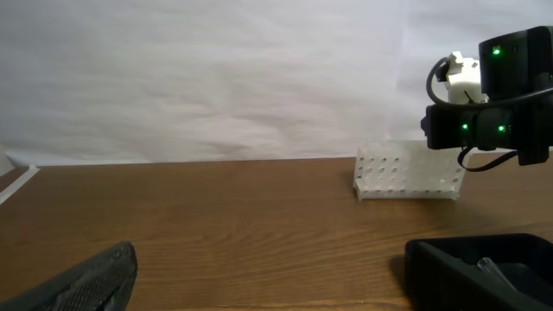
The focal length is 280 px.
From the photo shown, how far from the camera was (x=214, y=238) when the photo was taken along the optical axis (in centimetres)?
42.2

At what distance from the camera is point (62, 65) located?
22.22 inches

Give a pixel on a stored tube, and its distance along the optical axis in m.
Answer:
(488, 265), 0.349 m

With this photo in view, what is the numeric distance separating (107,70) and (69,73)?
0.265 feet

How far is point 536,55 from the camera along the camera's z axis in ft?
0.906

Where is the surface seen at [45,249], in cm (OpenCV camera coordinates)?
(-33.0, 13.6, 40.6)

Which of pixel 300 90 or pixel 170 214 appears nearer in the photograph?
pixel 170 214

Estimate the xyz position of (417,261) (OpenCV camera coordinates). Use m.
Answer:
(0.047, 0.033, 0.088)

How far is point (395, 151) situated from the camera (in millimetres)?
469

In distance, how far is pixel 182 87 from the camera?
0.590 m

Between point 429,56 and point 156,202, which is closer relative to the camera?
point 156,202

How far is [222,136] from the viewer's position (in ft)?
2.112

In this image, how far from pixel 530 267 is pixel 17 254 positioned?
2.275 ft

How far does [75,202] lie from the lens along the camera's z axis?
1.689ft

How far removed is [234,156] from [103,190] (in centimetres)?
28.0

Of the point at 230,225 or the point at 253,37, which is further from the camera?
the point at 253,37

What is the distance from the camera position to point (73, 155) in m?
0.651

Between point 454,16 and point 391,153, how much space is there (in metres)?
0.329
